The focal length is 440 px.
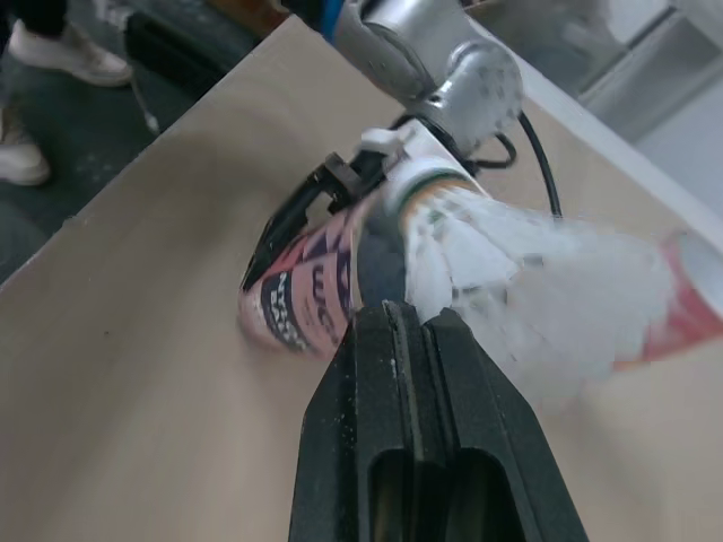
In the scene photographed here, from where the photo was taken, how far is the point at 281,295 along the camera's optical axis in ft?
0.588

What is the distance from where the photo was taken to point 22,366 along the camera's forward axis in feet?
0.639

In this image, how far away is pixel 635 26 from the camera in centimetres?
101.4

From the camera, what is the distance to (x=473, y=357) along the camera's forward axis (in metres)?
0.071

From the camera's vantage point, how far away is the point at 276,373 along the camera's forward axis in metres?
0.251

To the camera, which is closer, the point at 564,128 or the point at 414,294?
the point at 414,294

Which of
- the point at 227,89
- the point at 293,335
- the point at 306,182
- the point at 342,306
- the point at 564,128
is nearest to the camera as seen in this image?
the point at 342,306

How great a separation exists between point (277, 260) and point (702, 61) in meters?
1.163

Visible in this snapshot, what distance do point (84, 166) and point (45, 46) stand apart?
31.4cm

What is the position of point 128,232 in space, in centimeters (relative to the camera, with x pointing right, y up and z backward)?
(-13.3, 2.3, -24.8)

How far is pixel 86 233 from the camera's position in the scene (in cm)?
23.6

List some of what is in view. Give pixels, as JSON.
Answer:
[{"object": "shuttlecock", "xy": [508, 283]}]

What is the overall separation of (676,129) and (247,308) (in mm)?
1120

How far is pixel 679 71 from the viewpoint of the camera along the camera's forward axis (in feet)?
3.218

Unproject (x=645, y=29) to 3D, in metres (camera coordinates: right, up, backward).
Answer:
(0.648, 0.561, -1.004)

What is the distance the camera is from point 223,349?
0.795ft

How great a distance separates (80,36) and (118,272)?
1.173m

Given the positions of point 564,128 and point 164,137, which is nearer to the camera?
point 164,137
